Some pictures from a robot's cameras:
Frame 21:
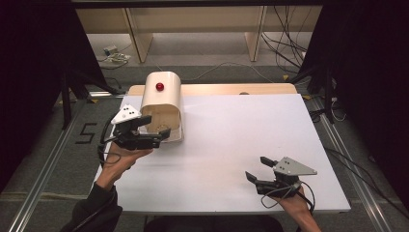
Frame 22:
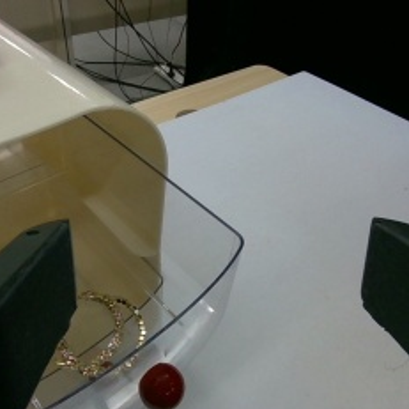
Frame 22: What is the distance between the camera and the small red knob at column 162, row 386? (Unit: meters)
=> 0.138 m
